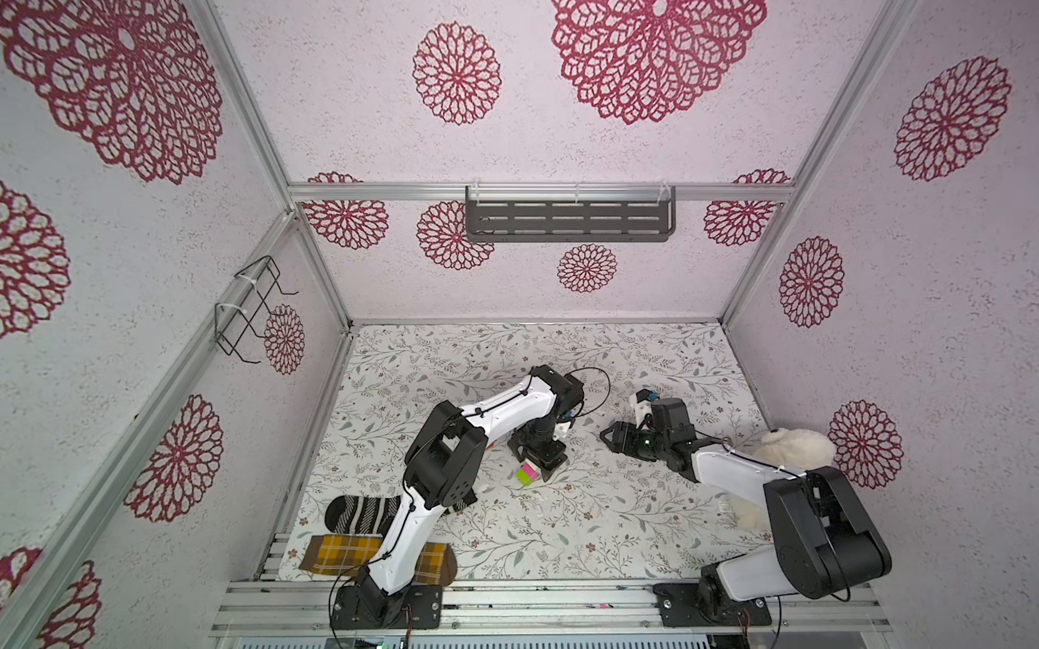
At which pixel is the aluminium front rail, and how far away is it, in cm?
(293, 609), 76.8 cm
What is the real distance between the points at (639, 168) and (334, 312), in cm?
93.8
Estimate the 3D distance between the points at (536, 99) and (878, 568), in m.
0.92
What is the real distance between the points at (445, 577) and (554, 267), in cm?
81.8
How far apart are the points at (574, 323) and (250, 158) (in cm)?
90.8
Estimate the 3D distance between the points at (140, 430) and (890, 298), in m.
1.25
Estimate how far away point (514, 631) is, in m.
0.73
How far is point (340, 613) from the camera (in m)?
0.75
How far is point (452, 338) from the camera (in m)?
1.21
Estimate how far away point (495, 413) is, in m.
0.60
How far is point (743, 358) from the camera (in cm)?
120.8
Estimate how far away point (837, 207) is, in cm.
85.5
